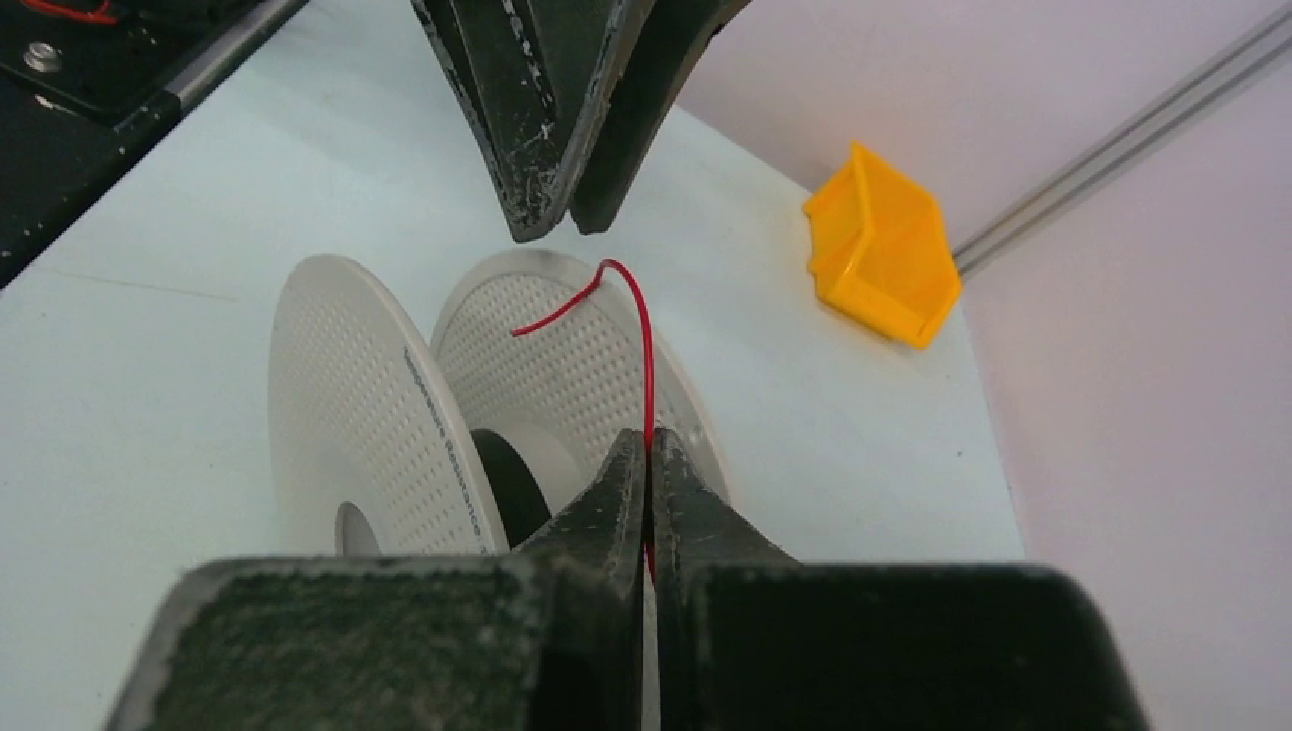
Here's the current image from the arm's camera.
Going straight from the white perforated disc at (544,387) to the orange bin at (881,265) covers 55.7cm.
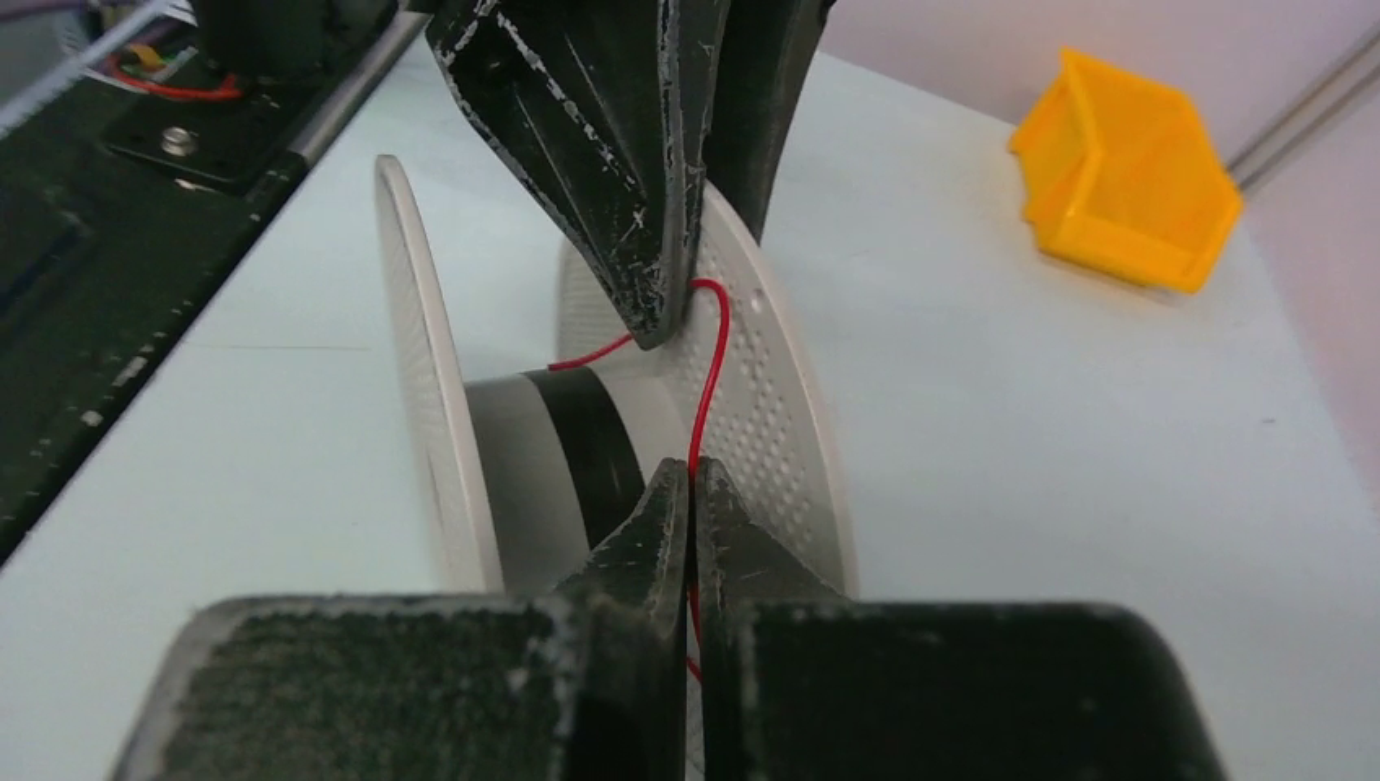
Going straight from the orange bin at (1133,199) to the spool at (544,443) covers 57.9cm.
